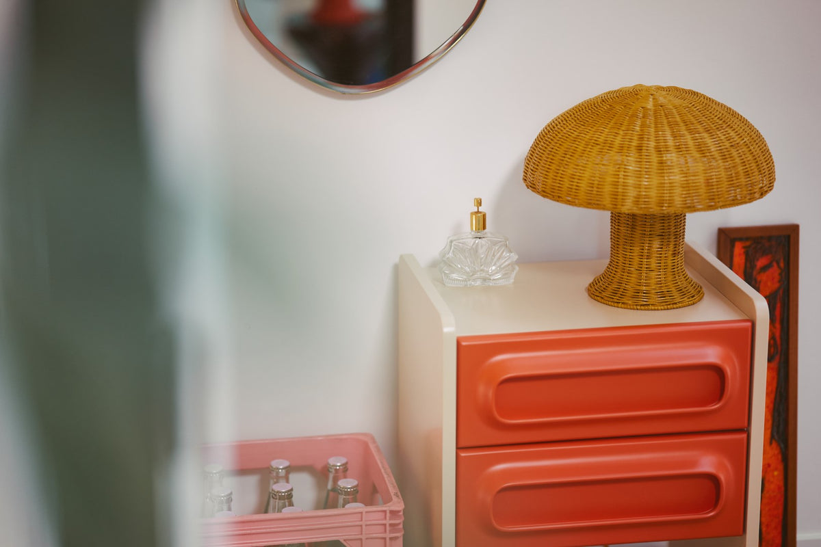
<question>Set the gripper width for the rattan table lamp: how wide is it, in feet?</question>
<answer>0.9</answer>
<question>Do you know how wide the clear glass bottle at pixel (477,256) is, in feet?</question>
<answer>0.3</answer>
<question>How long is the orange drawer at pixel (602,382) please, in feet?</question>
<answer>1.3</answer>
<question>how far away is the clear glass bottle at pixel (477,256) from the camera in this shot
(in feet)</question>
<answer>5.9</answer>
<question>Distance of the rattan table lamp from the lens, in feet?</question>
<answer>5.1</answer>
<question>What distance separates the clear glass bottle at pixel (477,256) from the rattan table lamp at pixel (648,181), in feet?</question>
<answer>1.1</answer>
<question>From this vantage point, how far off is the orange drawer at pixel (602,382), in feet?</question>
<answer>5.4</answer>
